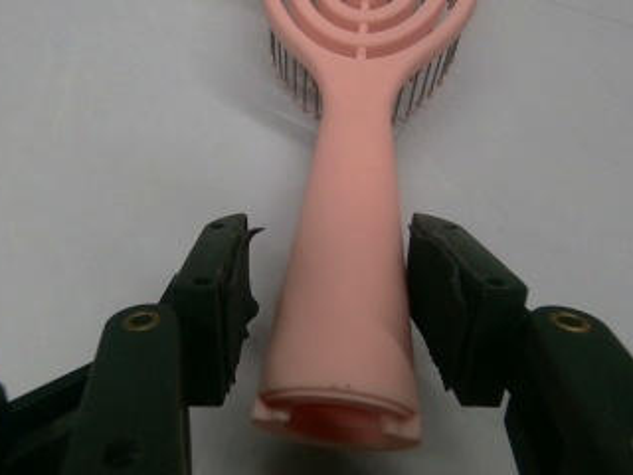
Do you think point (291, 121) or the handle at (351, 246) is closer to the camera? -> The handle at (351, 246)
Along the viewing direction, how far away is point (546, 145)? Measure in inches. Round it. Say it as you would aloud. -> Six inches
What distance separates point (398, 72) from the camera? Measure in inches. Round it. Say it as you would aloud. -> Five inches
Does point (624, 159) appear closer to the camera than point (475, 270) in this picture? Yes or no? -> No
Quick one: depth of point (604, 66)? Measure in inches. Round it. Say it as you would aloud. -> Seven inches
